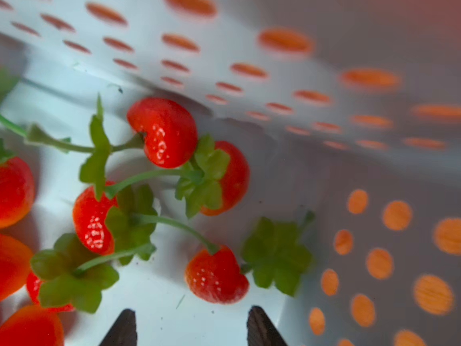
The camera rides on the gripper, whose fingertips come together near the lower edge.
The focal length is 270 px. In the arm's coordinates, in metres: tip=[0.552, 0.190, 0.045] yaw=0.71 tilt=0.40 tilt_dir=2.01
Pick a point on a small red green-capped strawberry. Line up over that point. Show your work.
Small red green-capped strawberry: pixel (234, 182)
Spot straight below the gripper: (192, 304)
Offset right in the image ≈ 0.014 m
Offset up in the image ≈ 0.046 m
Image right, in the arm's axes = (cos(yaw), sin(yaw)) = (cos(0.71), sin(0.71)) = (0.758, 0.652)
Image up, in the arm's axes = (-sin(yaw), cos(yaw)) = (-0.652, 0.758)
Move = offset right · image right + offset up · image up = 0.014 · (0.758, 0.652) + 0.046 · (-0.652, 0.758) = (-0.019, 0.044) m
New position = tip + move = (0.552, 0.190) + (-0.019, 0.044) = (0.533, 0.234) m
Distance to move = √((-0.019)² + 0.044²) = 0.048 m
Lined up before the move (within 0.02 m)? 0.048 ≥ 0.02, so no
